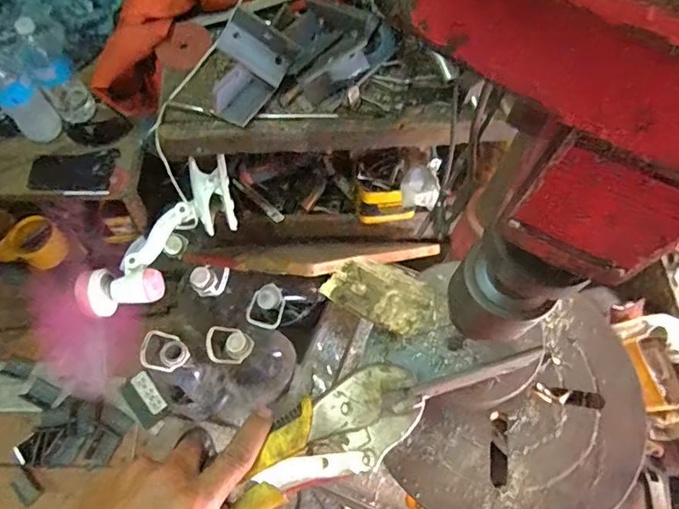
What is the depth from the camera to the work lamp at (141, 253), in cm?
83.7
